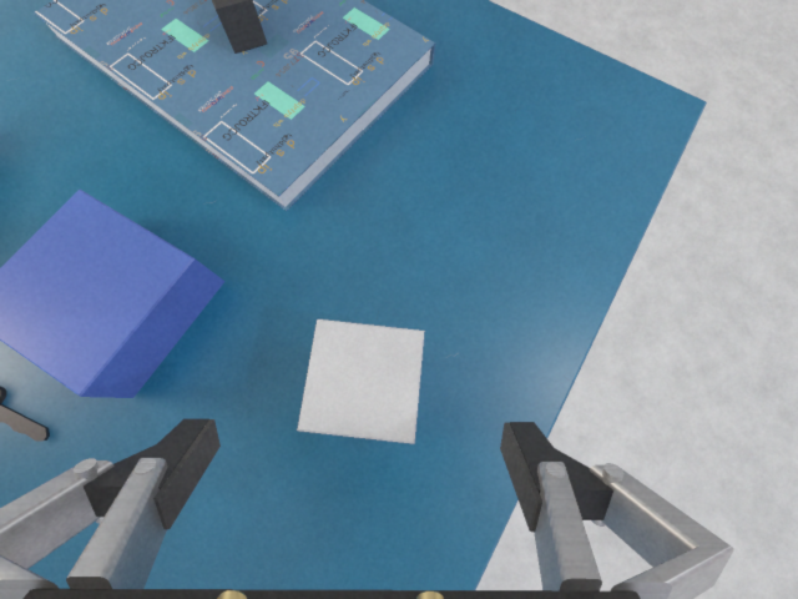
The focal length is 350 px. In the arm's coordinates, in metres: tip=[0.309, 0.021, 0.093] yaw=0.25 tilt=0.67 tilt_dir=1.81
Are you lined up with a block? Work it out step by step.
Block: at (363, 382)
Spot straight below the gripper: (364, 430)
Error right in the picture: about -0.001 m
Error up in the picture: about 0.017 m
Picture right, in the arm's axes = (cos(yaw), sin(yaw)) = (cos(0.25), sin(0.25)) = (0.969, 0.247)
Picture up, in the arm's axes = (-sin(yaw), cos(yaw)) = (-0.247, 0.969)
Move = error right * picture right + error up * picture up = -0.001 * (0.969, 0.247) + 0.017 * (-0.247, 0.969) = (-0.005, 0.016) m
New position = tip + move = (0.309, 0.021) + (-0.005, 0.016) = (0.304, 0.037) m
Length of the move = sqrt((-0.005)^2 + 0.016^2) = 0.017 m
Lined up (within 0.02 m)? 0.017 < 0.02, so yes
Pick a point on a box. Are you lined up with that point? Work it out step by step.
Box: at (100, 298)
Spot straight below the gripper: (364, 430)
Error right in the picture: about -0.125 m
Error up in the picture: about 0.055 m
Picture right, in the arm's axes = (cos(yaw), sin(yaw)) = (cos(0.25), sin(0.25)) = (0.969, 0.247)
Picture up, in the arm's axes = (-sin(yaw), cos(yaw)) = (-0.247, 0.969)
Move = error right * picture right + error up * picture up = -0.125 * (0.969, 0.247) + 0.055 * (-0.247, 0.969) = (-0.135, 0.022) m
New position = tip + move = (0.309, 0.021) + (-0.135, 0.022) = (0.174, 0.043) m
Length of the move = sqrt((-0.135)^2 + 0.022^2) = 0.137 m
Lined up (within 0.02 m)? 0.137 >= 0.02, so no
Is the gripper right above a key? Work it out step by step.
Key: at (21, 421)
Spot straight below the gripper: (364, 430)
Error right in the picture: about -0.175 m
Error up in the picture: about -0.001 m
Picture right, in the arm's axes = (cos(yaw), sin(yaw)) = (cos(0.25), sin(0.25)) = (0.969, 0.247)
Picture up, in the arm's axes = (-sin(yaw), cos(yaw)) = (-0.247, 0.969)
Move = error right * picture right + error up * picture up = -0.175 * (0.969, 0.247) + (-0.001) * (-0.247, 0.969) = (-0.169, -0.044) m
New position = tip + move = (0.309, 0.021) + (-0.169, -0.044) = (0.140, -0.023) m
Length of the move = sqrt((-0.169)^2 + (-0.044)^2) = 0.175 m
Lined up (within 0.02 m)? 0.175 >= 0.02, so no
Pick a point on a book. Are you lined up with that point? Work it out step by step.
Book: at (257, 91)
Spot straight below the gripper: (364, 430)
Error right in the picture: about -0.077 m
Error up in the picture: about 0.197 m
Picture right, in the arm's axes = (cos(yaw), sin(yaw)) = (cos(0.25), sin(0.25)) = (0.969, 0.247)
Picture up, in the arm's axes = (-sin(yaw), cos(yaw)) = (-0.247, 0.969)
Move = error right * picture right + error up * picture up = -0.077 * (0.969, 0.247) + 0.197 * (-0.247, 0.969) = (-0.123, 0.172) m
New position = tip + move = (0.309, 0.021) + (-0.123, 0.172) = (0.186, 0.193) m
Length of the move = sqrt((-0.123)^2 + 0.172^2) = 0.211 m
Lined up (within 0.02 m)? 0.211 >= 0.02, so no
